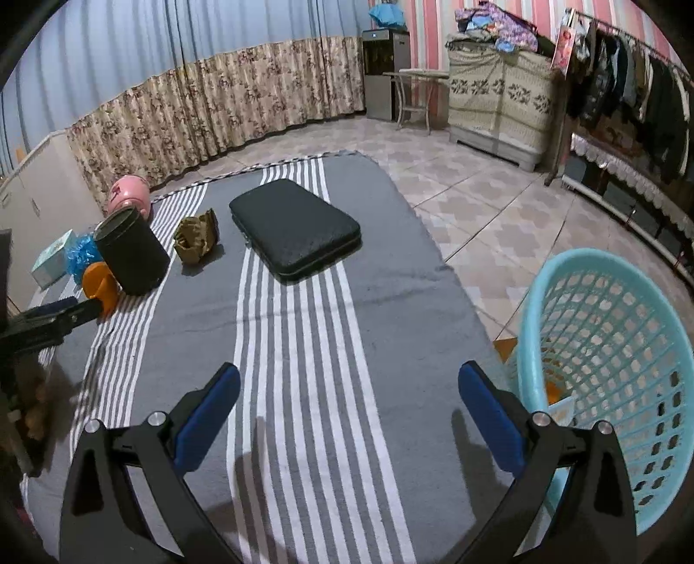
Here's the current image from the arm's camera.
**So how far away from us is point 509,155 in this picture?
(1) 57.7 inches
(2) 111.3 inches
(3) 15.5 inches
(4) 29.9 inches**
(1) 57.7 inches

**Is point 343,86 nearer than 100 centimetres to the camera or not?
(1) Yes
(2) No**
(2) No

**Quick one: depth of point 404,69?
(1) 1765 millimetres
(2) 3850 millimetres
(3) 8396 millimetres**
(1) 1765 millimetres

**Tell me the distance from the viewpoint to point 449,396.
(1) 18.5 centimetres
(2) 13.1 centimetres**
(2) 13.1 centimetres

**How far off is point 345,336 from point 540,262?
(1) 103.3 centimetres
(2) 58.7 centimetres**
(1) 103.3 centimetres

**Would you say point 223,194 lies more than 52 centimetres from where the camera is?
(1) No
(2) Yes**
(1) No

